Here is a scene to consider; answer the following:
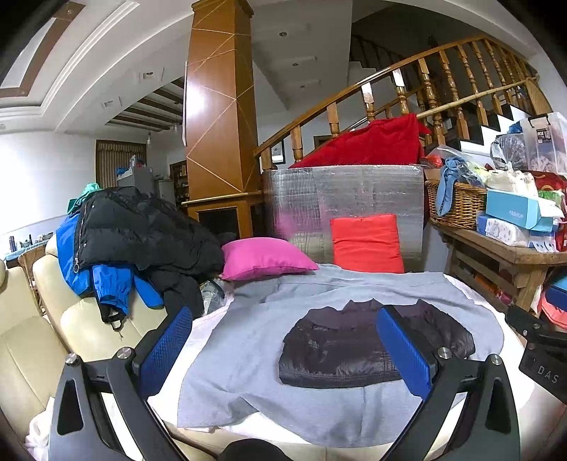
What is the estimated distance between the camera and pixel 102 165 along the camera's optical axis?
2.953 m

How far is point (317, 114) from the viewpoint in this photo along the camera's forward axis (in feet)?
4.008

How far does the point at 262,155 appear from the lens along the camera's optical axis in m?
1.344

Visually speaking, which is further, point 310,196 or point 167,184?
point 167,184

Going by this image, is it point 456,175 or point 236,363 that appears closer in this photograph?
point 236,363

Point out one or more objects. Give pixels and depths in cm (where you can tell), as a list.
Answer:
- pink pillow [262,256]: 87.4 cm
- red cushion [366,243]: 114.8 cm
- grey cloth [248,354]: 55.9 cm
- cream sofa [34,340]
- dark purple-black puffer jacket [340,347]: 47.6 cm

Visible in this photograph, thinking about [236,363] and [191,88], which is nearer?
[236,363]

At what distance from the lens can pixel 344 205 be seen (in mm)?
1262

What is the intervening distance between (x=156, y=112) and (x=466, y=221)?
4765mm

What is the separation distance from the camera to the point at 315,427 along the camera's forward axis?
316mm

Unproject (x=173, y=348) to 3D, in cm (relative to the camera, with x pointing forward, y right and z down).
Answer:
(9.0, -5.4, 5.2)

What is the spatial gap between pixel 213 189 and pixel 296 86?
345.5 centimetres

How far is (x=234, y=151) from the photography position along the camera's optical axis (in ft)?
3.676

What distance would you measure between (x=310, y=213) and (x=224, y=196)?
526 millimetres

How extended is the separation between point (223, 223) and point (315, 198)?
56.6cm

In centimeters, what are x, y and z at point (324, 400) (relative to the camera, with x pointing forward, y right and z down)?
(38.3, 9.3, 34.6)

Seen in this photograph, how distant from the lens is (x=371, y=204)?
1218 millimetres

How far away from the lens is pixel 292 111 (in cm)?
398.4
